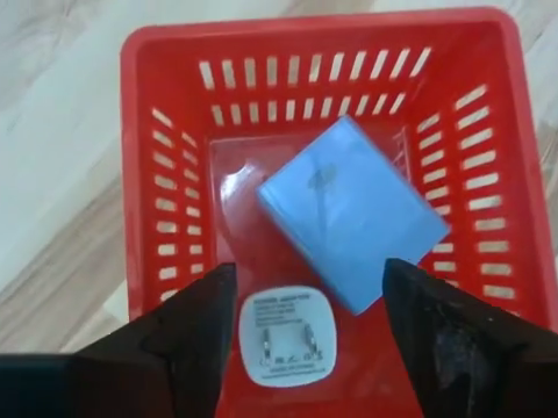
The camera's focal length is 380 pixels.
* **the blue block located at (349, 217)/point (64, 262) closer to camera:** blue block located at (349, 217)
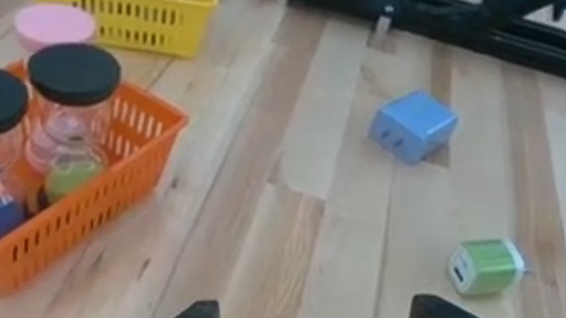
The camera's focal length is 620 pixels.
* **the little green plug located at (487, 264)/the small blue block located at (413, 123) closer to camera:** little green plug
